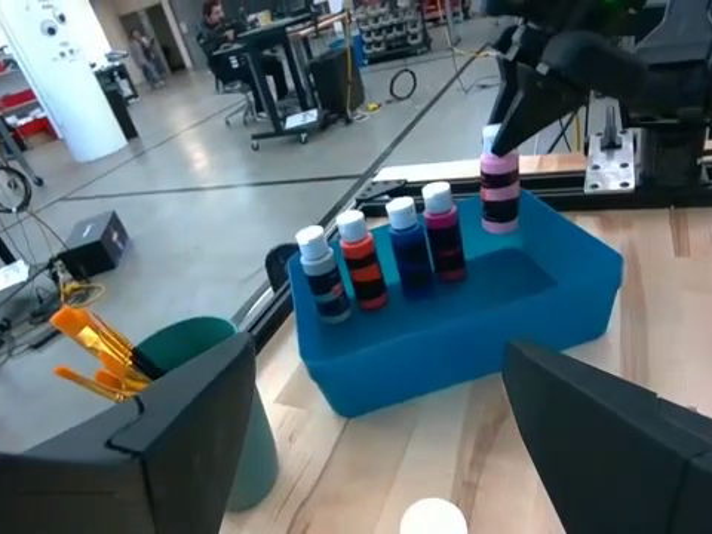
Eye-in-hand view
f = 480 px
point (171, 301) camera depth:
237 centimetres
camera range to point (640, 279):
44 centimetres
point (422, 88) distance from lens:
470 centimetres
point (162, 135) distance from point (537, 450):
610 centimetres
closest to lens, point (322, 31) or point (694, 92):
Point (694, 92)
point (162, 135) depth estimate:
552 centimetres
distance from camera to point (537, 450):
9 centimetres
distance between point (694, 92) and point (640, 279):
18 centimetres
